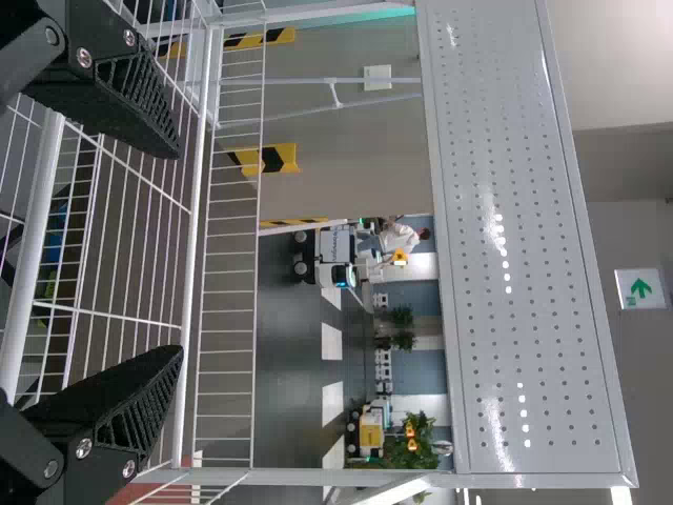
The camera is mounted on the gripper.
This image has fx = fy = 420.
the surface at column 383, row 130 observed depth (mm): 1725
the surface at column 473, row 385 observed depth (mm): 489
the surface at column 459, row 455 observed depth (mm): 470
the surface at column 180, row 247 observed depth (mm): 940
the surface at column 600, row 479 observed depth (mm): 449
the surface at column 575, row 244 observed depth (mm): 519
